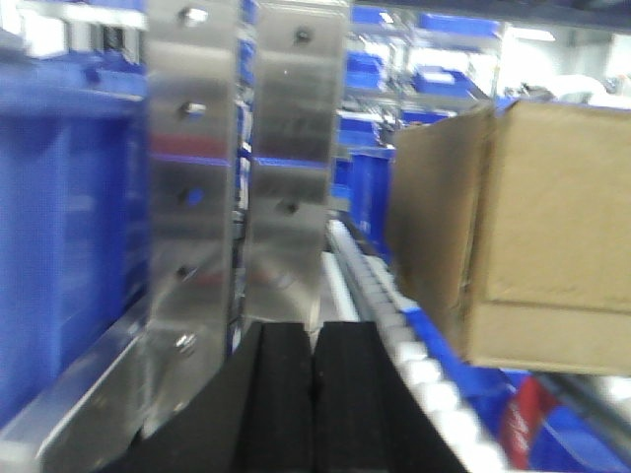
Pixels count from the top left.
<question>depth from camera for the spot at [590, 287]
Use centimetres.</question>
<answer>34.8 cm</answer>
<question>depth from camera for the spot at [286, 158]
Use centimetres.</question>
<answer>27.5 cm</answer>
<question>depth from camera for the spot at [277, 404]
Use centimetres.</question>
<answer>8.5 cm</answer>
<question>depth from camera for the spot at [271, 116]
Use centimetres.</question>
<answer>26.9 cm</answer>
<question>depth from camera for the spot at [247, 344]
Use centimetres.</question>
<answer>10.5 cm</answer>
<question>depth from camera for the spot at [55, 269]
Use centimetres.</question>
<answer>24.6 cm</answer>
